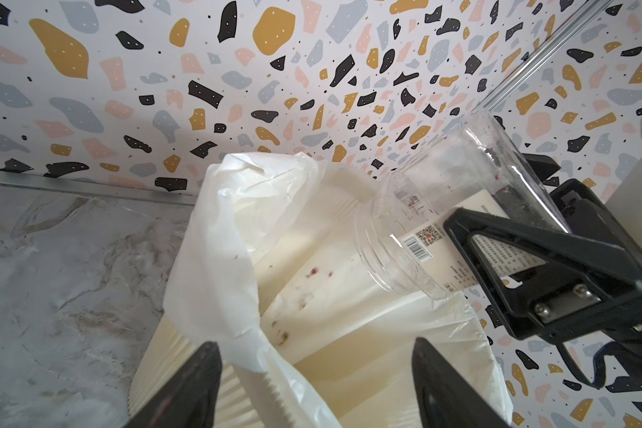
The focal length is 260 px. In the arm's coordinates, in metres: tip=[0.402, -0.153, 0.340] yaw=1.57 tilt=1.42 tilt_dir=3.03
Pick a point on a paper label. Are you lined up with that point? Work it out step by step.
Paper label: pixel (431, 246)
Going straight down, the gripper lands: below the picture
Error right in the picture ≈ 0.059 m
Error up in the picture ≈ 0.060 m
Picture right, in the arm's axes = (cos(yaw), sin(yaw)) = (cos(1.57), sin(1.57)) = (0.001, 1.000)
Picture up, in the arm's axes = (-sin(yaw), cos(yaw)) = (-1.000, 0.001)
Move = error right × picture right + error up × picture up = 0.059 × (0.001, 1.000) + 0.060 × (-1.000, 0.001) = (-0.060, 0.059) m
New position = tip + move = (0.402, -0.153) + (-0.060, 0.059) = (0.342, -0.094) m
Length of the move = √((-0.060)² + 0.059²) = 0.084 m
Lined up (within 0.02 m)? 0.084 ≥ 0.02, so no
